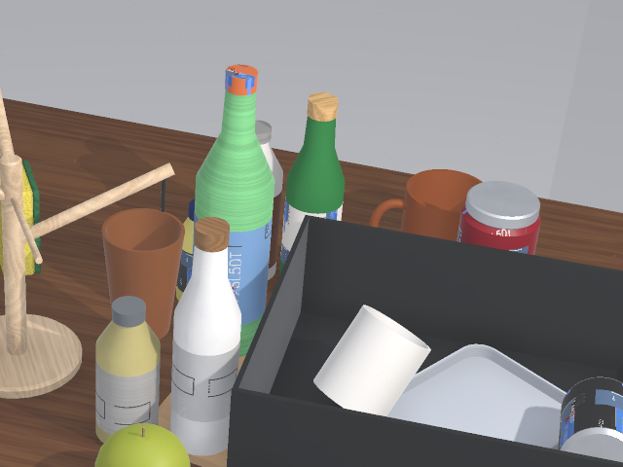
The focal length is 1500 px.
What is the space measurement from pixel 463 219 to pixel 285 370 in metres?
0.24

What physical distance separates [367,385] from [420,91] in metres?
2.28

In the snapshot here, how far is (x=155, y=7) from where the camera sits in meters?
3.90

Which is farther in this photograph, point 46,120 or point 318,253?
point 46,120

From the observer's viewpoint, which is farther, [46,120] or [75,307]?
[46,120]

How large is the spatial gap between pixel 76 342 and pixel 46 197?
0.30 metres

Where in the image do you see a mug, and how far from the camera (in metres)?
(371, 364), 1.376 metres

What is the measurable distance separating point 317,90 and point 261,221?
215.2 centimetres

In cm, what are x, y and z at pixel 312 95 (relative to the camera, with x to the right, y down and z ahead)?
(0.1, -13.8, 150.6)

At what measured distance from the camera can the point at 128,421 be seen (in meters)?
1.36

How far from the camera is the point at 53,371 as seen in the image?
1447 mm

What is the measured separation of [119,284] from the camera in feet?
4.63

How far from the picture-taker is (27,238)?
1302 millimetres

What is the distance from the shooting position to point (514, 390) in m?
1.49

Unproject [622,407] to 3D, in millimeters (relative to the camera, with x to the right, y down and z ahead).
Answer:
(278, 155, 1343)

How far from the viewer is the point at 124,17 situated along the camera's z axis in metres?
3.83

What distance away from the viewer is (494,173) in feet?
10.79

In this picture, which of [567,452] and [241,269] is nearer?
[567,452]
